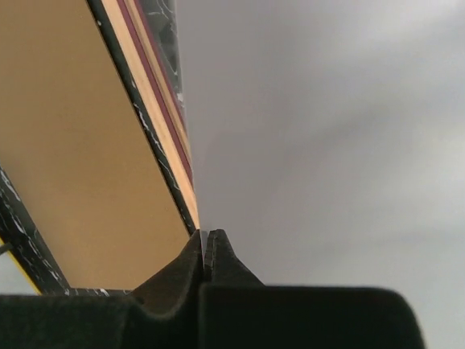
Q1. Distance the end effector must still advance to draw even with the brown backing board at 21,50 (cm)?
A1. 28.6 cm

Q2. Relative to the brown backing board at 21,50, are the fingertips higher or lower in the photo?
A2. lower

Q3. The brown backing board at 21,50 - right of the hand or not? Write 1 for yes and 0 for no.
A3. 0

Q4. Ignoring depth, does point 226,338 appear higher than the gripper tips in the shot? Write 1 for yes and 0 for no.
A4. 0

